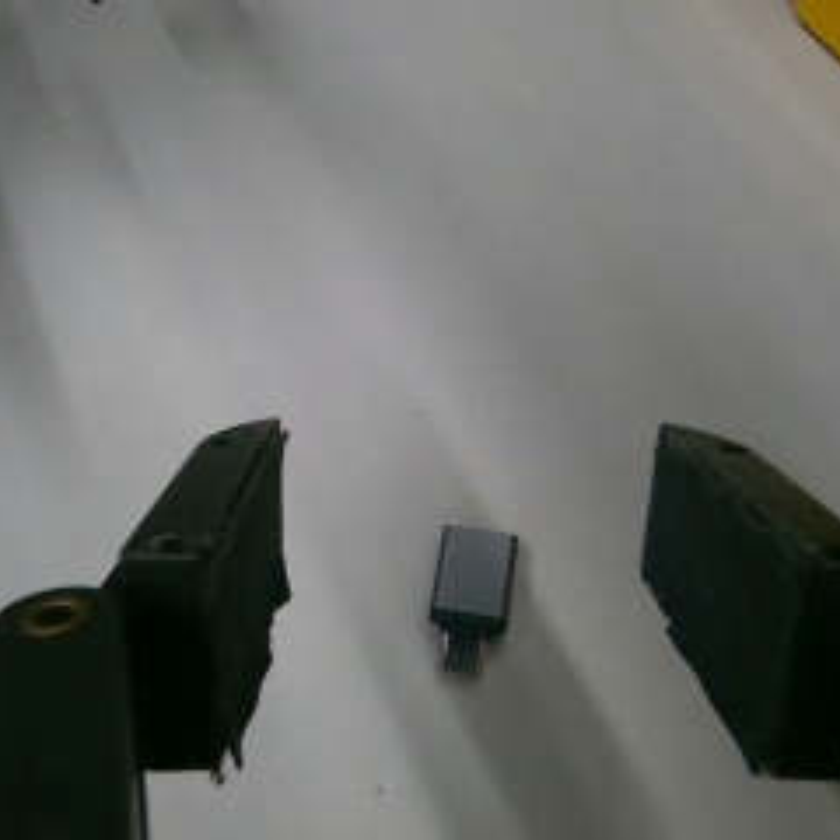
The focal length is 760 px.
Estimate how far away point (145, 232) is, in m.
0.189
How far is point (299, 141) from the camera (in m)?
0.195
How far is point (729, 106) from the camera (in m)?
0.184
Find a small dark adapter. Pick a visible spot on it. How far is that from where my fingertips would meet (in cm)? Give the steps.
Where the fingertips would meet: at (450, 478), depth ≈ 11.2 cm
Small dark adapter: at (477, 551), depth ≈ 14.3 cm
Forward = object depth - fingertip depth = 14.3 - 11.2 = 3.1 cm
Right of the fingertips ≈ 0.8 cm
Down from the fingertips ≈ 1.6 cm
Distance = √(forward² + right² + down²) = √(3.1² + 0.8² + 1.6²) = 3.6 cm
